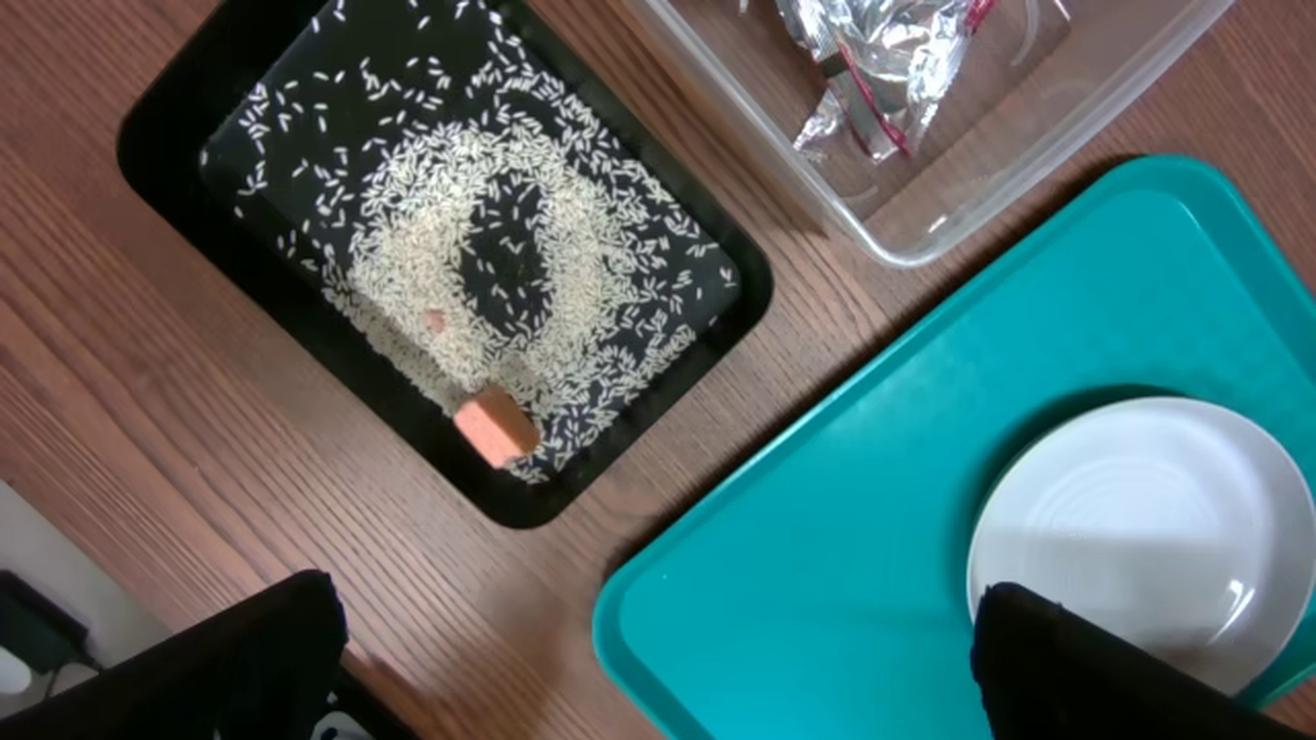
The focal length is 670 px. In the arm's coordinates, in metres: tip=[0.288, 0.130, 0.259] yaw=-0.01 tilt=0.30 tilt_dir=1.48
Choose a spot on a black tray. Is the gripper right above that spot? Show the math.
Black tray: pixel (208, 81)
Spot straight below the gripper: (647, 359)
Offset right in the image ~ -0.207 m
Offset up in the image ~ 0.134 m
Image right, in the arm's axes = (cos(yaw), sin(yaw)) = (cos(-0.01), sin(-0.01)) = (1.000, -0.010)
Image up, in the arm's axes = (-sin(yaw), cos(yaw)) = (0.010, 1.000)
Move = offset right * image right + offset up * image up = -0.207 * (1.000, -0.010) + 0.134 * (0.010, 1.000) = (-0.206, 0.136) m
New position = tip + move = (0.288, 0.130) + (-0.206, 0.136) = (0.082, 0.266) m
Distance to move = sqrt((-0.206)**2 + 0.136**2) = 0.247 m
Lined up (within 0.02 m)? 0.247 >= 0.02, so no
